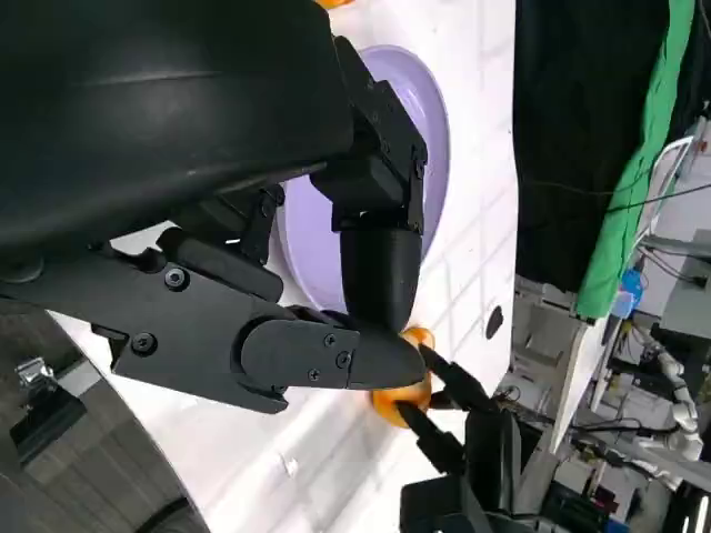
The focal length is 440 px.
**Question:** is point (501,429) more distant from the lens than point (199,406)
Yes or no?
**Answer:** yes

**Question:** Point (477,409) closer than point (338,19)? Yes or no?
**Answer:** no

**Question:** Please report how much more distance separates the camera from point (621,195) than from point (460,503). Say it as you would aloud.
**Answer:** fifty-one centimetres

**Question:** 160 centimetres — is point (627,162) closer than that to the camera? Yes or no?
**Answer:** yes

